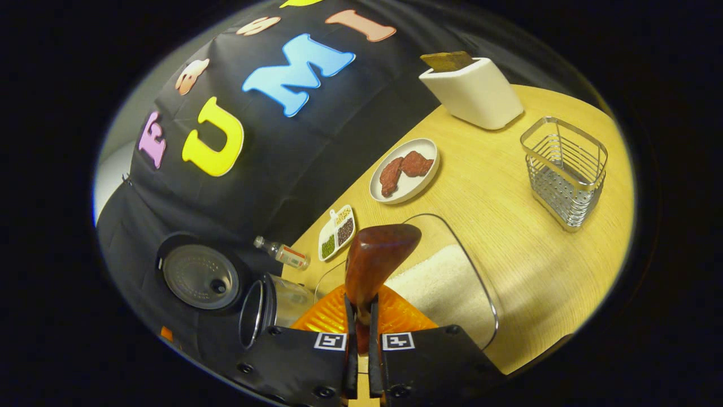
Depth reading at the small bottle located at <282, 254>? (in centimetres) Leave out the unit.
51.5
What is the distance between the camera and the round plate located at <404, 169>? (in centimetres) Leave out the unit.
42.0
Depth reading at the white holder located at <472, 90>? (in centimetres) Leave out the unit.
19.5
